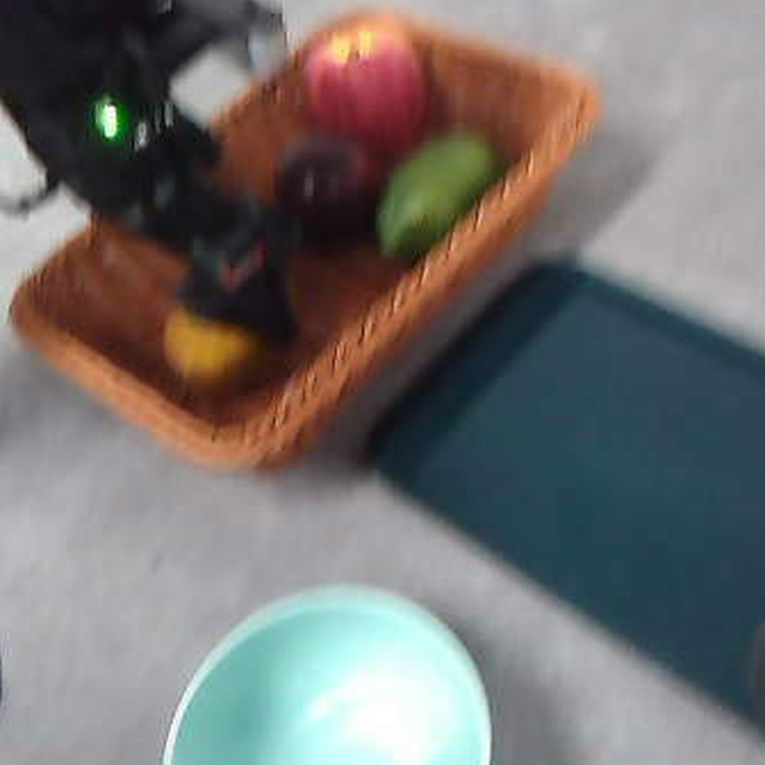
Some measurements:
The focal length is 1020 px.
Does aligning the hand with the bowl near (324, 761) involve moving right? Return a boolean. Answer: False
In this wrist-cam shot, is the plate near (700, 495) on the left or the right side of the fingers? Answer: Right
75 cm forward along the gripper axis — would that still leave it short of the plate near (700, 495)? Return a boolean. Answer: False
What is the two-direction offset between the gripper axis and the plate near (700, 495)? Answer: Right 14.2 cm, then down 12.6 cm
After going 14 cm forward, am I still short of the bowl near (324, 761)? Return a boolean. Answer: True
